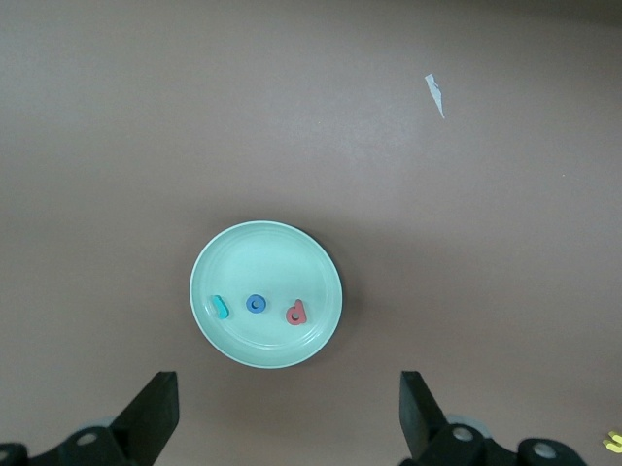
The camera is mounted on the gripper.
est. distance the white scrap near x=436, y=94 to pixel x=375, y=365 ... 35.8 cm
camera-to-pixel x=79, y=388 distance ... 56.0 cm
depth to pixel x=68, y=26 ... 46.9 cm
distance from pixel x=264, y=94 to the green plate near x=263, y=250 ... 19.7 cm
